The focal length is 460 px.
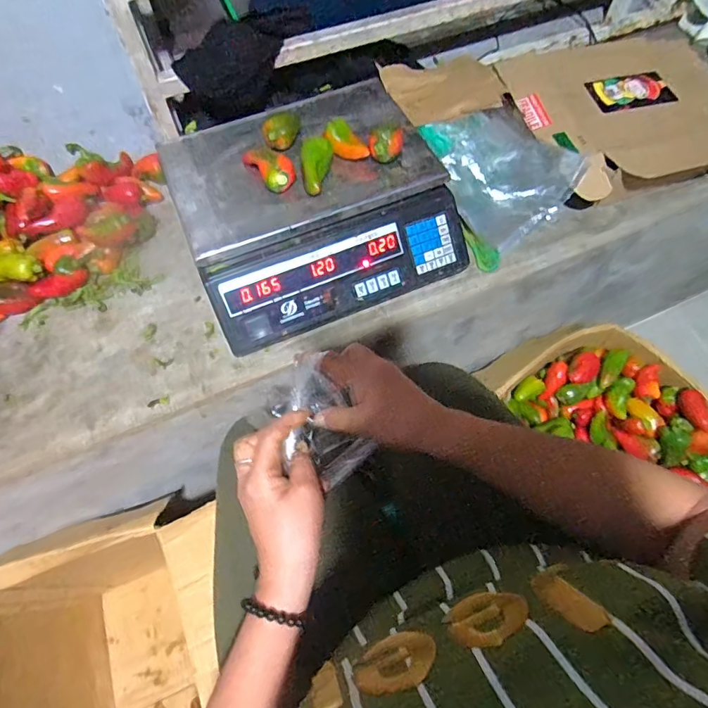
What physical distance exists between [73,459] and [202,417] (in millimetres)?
157

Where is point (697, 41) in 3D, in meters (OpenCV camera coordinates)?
(0.673, -0.613, 0.908)

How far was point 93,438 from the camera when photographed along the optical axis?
0.555 m

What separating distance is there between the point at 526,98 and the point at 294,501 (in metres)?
0.712

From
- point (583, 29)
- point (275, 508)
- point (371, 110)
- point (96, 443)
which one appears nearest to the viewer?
point (275, 508)

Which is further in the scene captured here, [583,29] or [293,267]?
[583,29]

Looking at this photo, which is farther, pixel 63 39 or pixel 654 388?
pixel 654 388

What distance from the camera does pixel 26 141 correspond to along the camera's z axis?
67.4 cm

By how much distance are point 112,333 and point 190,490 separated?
11.97 inches

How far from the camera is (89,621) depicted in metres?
0.814

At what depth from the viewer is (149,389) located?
579 millimetres

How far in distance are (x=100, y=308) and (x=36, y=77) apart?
1.042 feet

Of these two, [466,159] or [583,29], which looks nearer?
[466,159]

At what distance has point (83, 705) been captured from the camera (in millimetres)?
743

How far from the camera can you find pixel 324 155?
56.4cm

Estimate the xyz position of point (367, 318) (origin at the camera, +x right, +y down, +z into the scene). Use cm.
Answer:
(1.9, -4.8, 62.7)

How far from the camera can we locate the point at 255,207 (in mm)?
574

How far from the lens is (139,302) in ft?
2.106

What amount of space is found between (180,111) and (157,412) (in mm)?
505

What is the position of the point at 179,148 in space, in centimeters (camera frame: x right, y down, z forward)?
(-23.6, -27.7, 62.4)

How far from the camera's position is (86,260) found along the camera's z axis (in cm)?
65.5

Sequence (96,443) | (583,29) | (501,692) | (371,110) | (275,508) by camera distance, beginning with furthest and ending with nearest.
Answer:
(583,29) > (371,110) > (96,443) > (275,508) > (501,692)

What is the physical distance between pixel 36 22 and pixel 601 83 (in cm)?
80.9
